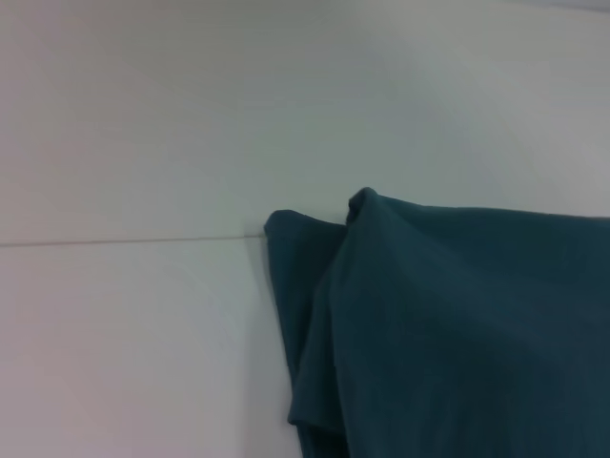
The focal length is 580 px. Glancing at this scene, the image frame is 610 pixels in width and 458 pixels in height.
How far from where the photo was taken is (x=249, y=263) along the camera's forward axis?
31.1cm

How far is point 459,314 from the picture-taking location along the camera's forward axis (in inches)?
11.63

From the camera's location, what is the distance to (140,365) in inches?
9.72

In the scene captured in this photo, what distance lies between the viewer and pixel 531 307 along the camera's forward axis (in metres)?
0.320

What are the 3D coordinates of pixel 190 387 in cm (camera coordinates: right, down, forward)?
(-4.5, 6.4, 24.3)

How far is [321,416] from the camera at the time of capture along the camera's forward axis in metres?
0.238

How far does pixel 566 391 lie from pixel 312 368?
121 millimetres

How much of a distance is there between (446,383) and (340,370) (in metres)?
0.049

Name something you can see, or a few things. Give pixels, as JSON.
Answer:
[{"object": "shirt", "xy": [457, 334]}]

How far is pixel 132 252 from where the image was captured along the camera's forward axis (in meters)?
0.303

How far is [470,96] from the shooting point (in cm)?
56.8

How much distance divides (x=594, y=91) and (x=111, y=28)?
514 mm

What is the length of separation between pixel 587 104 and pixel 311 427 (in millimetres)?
522

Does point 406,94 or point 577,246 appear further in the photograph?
point 406,94

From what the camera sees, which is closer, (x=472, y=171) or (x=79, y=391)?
(x=79, y=391)

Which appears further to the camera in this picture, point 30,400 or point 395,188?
point 395,188

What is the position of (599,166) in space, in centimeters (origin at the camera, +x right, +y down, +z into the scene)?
(25.1, -5.6, 49.1)

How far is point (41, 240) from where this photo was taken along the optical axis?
297mm
